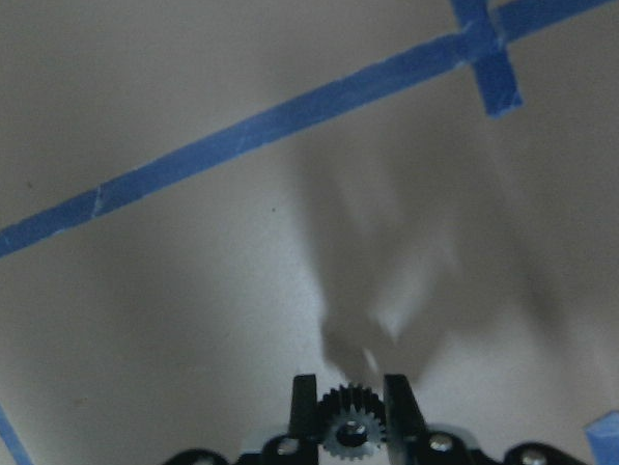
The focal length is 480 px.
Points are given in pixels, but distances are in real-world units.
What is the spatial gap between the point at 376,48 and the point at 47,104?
117 mm

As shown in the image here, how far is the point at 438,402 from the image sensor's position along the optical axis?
166mm

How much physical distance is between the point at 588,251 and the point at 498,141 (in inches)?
1.66

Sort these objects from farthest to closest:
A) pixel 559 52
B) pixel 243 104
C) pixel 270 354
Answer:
pixel 270 354, pixel 243 104, pixel 559 52

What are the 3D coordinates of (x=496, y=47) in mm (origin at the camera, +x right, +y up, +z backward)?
(51, 51, -132)

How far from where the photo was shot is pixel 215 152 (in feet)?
0.526

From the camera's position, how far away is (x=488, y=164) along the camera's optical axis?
14.1 cm

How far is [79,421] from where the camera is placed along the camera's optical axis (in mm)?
209

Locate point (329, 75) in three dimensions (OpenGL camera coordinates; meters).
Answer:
(0.006, 0.047, -0.145)

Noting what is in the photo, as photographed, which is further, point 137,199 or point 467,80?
point 137,199

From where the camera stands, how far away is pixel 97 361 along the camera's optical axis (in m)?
0.197

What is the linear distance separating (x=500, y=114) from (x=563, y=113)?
1.7 cm

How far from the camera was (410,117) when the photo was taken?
0.143 m

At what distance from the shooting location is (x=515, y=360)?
0.155 meters

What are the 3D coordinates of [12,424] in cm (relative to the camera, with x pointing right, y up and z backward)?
(-13.5, -8.7, -22.0)

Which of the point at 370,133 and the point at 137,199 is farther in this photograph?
the point at 137,199

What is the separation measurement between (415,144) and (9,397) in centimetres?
20.6

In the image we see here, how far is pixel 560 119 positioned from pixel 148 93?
12.7cm

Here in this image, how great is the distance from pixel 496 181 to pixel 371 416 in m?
0.078

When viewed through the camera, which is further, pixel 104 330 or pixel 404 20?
pixel 104 330

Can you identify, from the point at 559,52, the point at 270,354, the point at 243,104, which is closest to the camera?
the point at 559,52

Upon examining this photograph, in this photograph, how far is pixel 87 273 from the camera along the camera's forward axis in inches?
7.34

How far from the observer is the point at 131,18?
15.5 centimetres
